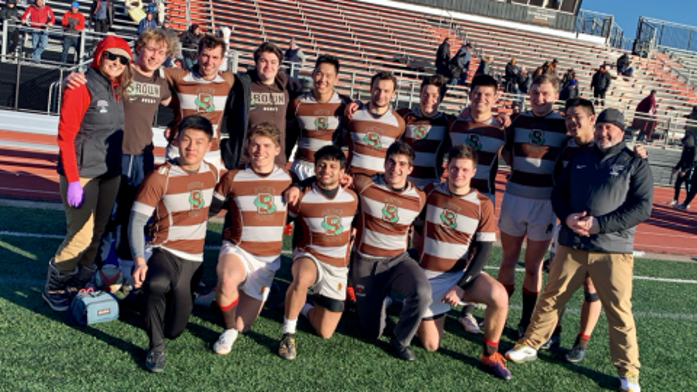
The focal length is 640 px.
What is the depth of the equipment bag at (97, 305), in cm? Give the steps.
Edges: (69, 308), (119, 308)
Physical size ≈ 33.5 cm
Apparent size = 119 - 69 = 50 px
Distance = focal length · physical size / apparent size = 640 · 33.5 / 50 = 428.8 cm
